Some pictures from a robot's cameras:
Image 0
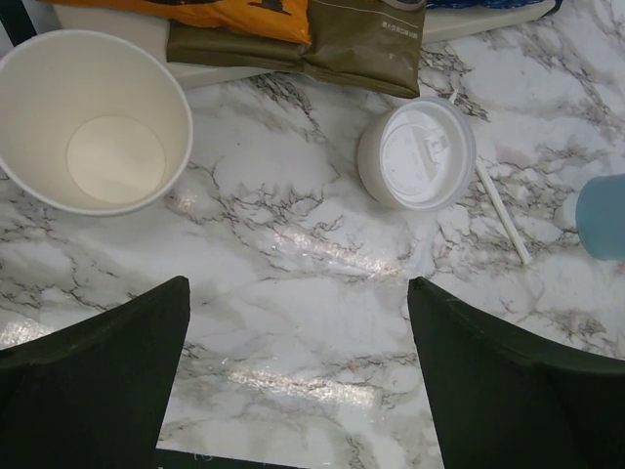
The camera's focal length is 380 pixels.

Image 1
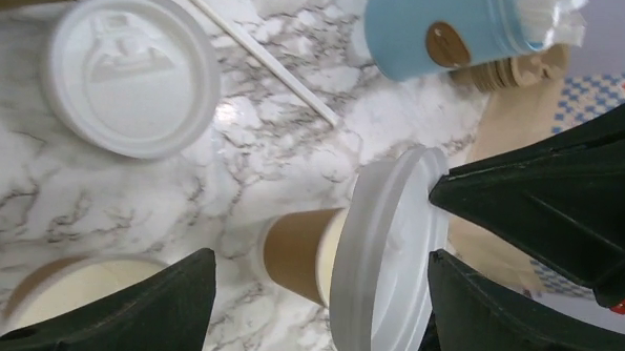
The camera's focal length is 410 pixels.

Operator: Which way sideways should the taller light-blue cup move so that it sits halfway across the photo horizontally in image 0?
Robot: left
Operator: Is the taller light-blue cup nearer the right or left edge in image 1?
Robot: right
